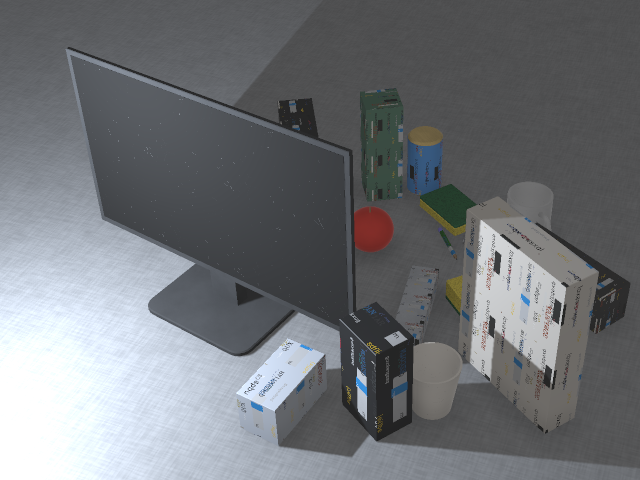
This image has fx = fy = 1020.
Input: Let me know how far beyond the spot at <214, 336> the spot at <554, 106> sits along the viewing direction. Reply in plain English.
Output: 0.54 metres.
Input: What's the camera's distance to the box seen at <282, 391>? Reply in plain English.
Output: I'd estimate 1.47 metres.
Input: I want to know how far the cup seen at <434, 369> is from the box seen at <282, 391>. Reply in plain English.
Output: Around 0.24 metres.
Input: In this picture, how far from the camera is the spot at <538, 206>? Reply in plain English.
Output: Looks like 1.78 metres.
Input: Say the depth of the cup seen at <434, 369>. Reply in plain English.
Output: I'd estimate 1.54 metres.
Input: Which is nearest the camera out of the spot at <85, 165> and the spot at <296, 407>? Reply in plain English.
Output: Going with the spot at <296, 407>.
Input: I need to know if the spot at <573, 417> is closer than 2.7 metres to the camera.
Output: Yes
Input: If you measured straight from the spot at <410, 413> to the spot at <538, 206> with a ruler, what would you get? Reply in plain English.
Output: They're about 0.49 metres apart.
